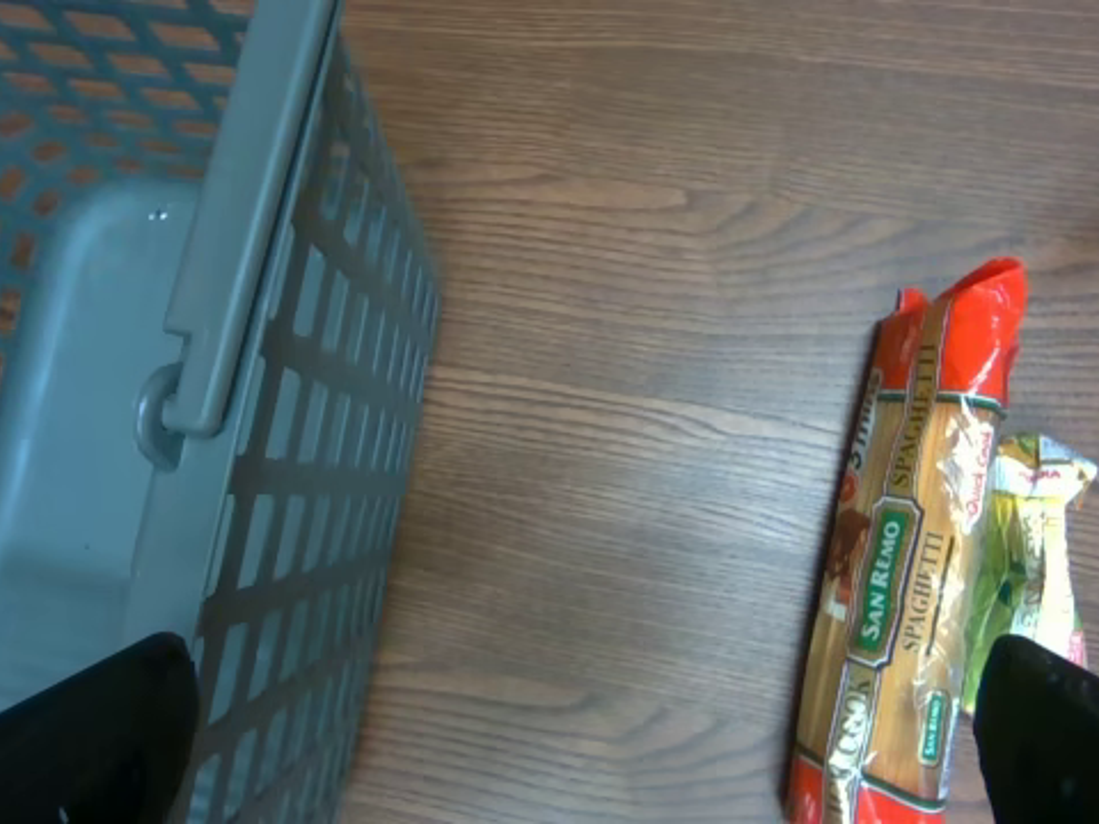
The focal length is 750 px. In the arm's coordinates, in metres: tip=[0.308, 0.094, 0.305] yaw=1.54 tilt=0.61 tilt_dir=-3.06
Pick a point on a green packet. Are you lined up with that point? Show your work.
Green packet: pixel (1045, 477)
Spot straight below the gripper: (614, 562)
Offset right in the picture ≈ 0.202 m
Offset up in the picture ≈ 0.044 m
Picture right, in the arm's axes = (cos(yaw), sin(yaw)) = (cos(1.54), sin(1.54)) = (0.031, 1.000)
Picture up, in the arm's axes = (-sin(yaw), cos(yaw)) = (-1.000, 0.031)
Move = offset right × picture right + offset up × picture up = 0.202 × (0.031, 1.000) + 0.044 × (-1.000, 0.031) = (-0.038, 0.203) m
Goal = tip + move = (0.308, 0.094) + (-0.038, 0.203) = (0.270, 0.297) m
Distance to move = √((-0.038)² + 0.203²) = 0.207 m
Lined up (within 0.02 m)? 0.207 ≥ 0.02, so no
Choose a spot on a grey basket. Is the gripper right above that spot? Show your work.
Grey basket: pixel (140, 294)
Spot straight below the gripper: (614, 562)
Offset right in the picture ≈ -0.284 m
Offset up in the picture ≈ 0.153 m
Picture right, in the arm's axes = (cos(yaw), sin(yaw)) = (cos(1.54), sin(1.54)) = (0.031, 1.000)
Picture up, in the arm's axes = (-sin(yaw), cos(yaw)) = (-1.000, 0.031)
Move = offset right × picture right + offset up × picture up = -0.284 × (0.031, 1.000) + 0.153 × (-1.000, 0.031) = (-0.162, -0.279) m
Goal = tip + move = (0.308, 0.094) + (-0.162, -0.279) = (0.146, -0.185) m
Distance to move = √((-0.162)² + (-0.279)²) = 0.323 m
Lined up (within 0.02 m)? 0.323 ≥ 0.02, so no
